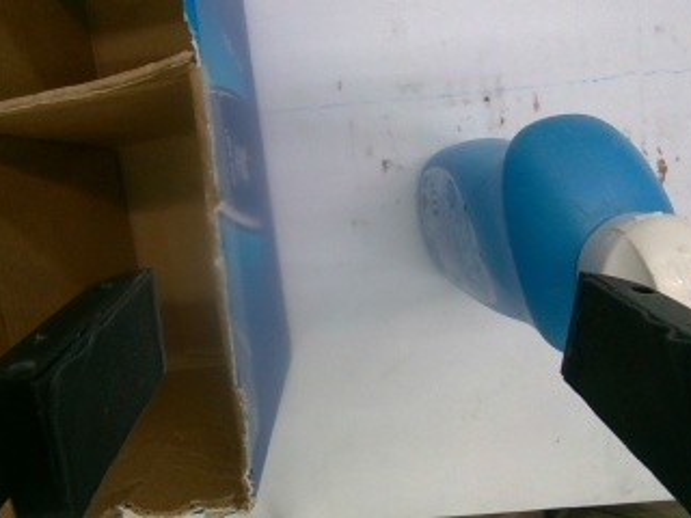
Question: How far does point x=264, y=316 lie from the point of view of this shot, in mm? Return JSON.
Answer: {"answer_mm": 219}

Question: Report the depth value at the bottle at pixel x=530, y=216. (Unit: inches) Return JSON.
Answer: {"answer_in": 6.1}

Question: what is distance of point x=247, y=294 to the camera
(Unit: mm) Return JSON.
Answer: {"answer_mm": 181}

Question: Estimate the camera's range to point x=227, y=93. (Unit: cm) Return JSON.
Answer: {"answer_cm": 18.2}

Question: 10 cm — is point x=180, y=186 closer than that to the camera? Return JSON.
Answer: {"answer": false}

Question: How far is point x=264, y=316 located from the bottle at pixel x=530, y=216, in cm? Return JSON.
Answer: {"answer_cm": 12.4}

